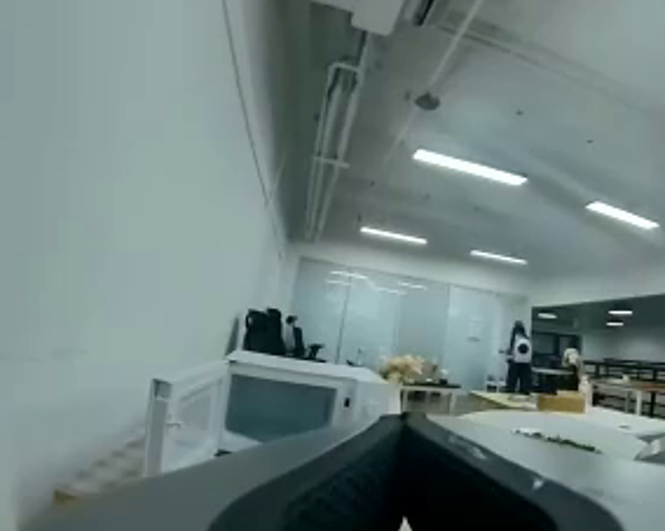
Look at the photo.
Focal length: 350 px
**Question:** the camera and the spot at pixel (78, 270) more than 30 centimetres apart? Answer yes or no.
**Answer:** yes

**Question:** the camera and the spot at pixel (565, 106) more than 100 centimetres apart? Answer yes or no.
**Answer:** yes

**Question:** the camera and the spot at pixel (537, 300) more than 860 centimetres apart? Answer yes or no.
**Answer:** no

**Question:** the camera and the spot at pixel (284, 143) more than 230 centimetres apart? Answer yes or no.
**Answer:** yes

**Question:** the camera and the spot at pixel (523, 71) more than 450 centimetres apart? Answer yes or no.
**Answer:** no

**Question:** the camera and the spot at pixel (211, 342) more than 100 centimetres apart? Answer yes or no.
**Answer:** yes

